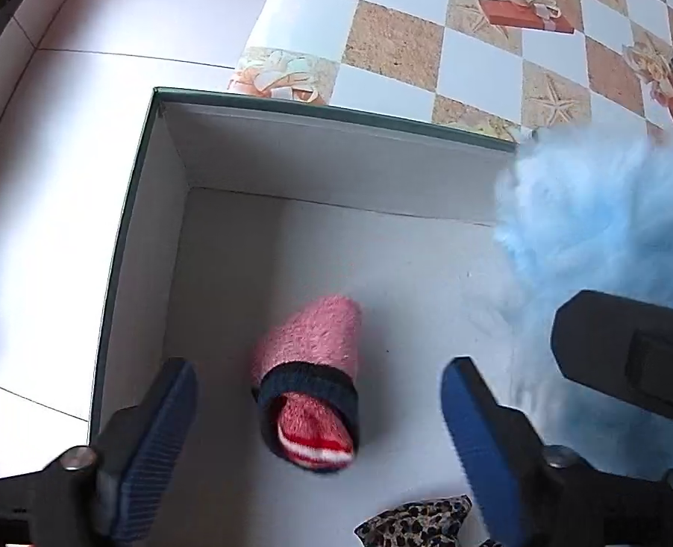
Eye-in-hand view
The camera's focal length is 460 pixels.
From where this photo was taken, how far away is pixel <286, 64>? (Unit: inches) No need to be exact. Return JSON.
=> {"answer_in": 11}
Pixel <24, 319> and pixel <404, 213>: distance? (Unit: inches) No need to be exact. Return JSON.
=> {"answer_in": 31}
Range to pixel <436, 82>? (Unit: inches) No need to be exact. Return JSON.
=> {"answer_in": 11}
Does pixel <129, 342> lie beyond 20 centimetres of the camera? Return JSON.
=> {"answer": false}
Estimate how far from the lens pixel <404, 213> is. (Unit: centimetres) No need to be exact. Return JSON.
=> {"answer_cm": 25}
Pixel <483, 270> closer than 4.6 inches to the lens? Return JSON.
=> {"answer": false}
